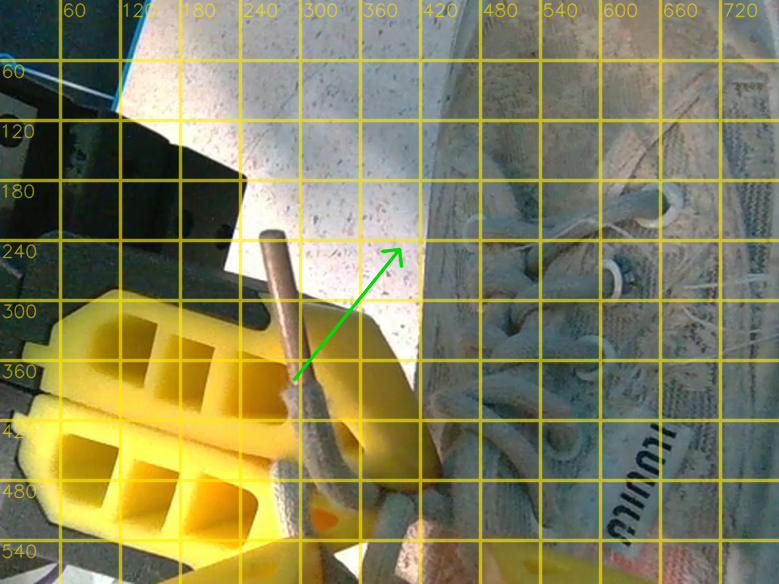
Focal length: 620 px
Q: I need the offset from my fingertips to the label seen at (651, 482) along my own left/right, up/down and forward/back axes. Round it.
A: Right 0.04m, up 0.00m, forward 0.02m
